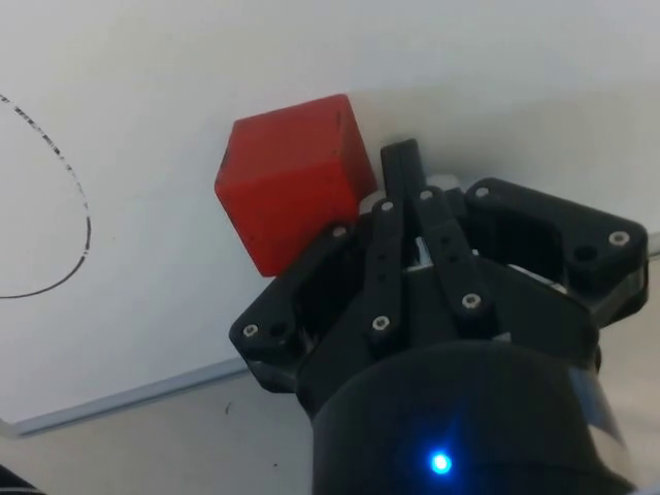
What's the camera depth reading for the circle at (x=62, y=217)?
Answer:
0.314 meters
What is the true 3D distance from the circle at (x=62, y=217) to point (x=43, y=309)?
Answer:
0.079 meters
How far off is point (x=22, y=176) from whoever took this picture?
Answer:
0.298 meters
How much is the distance from point (x=63, y=48) to point (x=104, y=367)?
Answer:
0.217 meters
What's the camera's distance to point (x=254, y=210)?
Answer:
0.233 meters
Can you tell how far point (x=63, y=48) is from the camera?
Answer:
0.252 meters
In terms of distance from the camera, does point (x=226, y=452) exceed point (x=52, y=361)? (yes/no)
Answer:
yes
